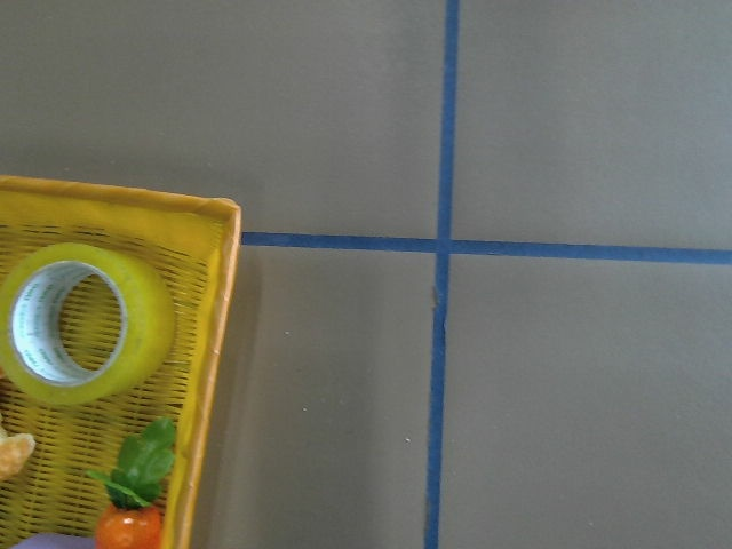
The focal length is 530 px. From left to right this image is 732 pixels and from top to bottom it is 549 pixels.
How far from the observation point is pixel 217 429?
39.5 cm

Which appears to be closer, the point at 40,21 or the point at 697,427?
the point at 697,427

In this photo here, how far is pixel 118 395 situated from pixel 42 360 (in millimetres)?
58

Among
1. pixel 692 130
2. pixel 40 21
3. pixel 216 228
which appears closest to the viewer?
pixel 216 228

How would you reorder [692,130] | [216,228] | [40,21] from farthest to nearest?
[40,21], [692,130], [216,228]

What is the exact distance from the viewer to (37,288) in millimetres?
369

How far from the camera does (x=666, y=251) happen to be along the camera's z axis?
0.37 meters

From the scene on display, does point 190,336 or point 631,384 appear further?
point 190,336

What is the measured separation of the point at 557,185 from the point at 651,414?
17.3cm

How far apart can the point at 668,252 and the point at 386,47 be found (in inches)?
10.05

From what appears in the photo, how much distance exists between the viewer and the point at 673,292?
37.2 centimetres

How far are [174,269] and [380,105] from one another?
0.652 feet

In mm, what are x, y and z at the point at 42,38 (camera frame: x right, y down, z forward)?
(-267, -193, 432)

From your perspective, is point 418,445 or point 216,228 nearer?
point 216,228

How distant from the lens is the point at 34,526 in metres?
0.39

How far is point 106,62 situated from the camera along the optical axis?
42.5 cm

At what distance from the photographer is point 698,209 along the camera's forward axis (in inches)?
14.70

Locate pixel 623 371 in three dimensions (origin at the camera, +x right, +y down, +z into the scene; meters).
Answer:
(0.180, 0.069, 0.372)

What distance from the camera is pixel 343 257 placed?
395mm

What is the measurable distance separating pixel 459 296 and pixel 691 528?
0.22 m

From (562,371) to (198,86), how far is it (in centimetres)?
35.0

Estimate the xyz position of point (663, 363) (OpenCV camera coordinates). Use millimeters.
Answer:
(207, 63, 369)

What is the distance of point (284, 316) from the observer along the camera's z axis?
0.40m
